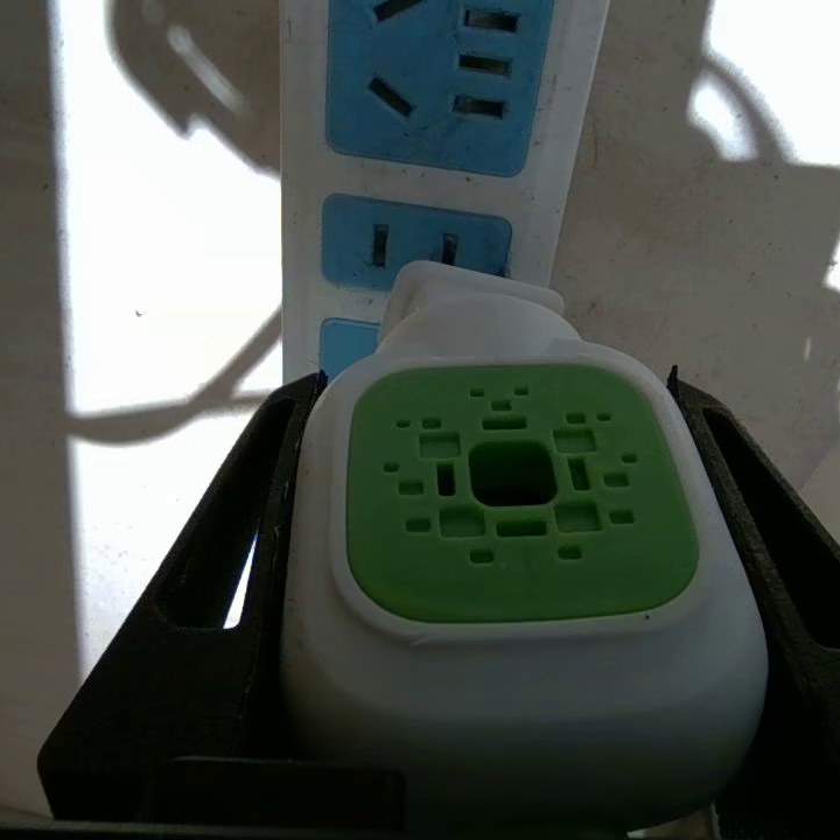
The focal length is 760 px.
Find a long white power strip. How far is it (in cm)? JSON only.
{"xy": [429, 153], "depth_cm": 14.0}
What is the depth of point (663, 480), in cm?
8.2
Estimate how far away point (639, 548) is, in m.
0.076
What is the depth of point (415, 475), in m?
0.082
